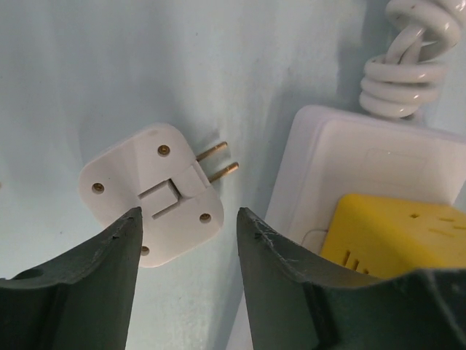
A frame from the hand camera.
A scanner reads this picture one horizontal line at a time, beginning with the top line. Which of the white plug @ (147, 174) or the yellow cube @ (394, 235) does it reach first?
the white plug
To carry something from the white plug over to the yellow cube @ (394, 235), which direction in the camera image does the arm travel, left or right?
right
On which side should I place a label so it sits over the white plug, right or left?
left
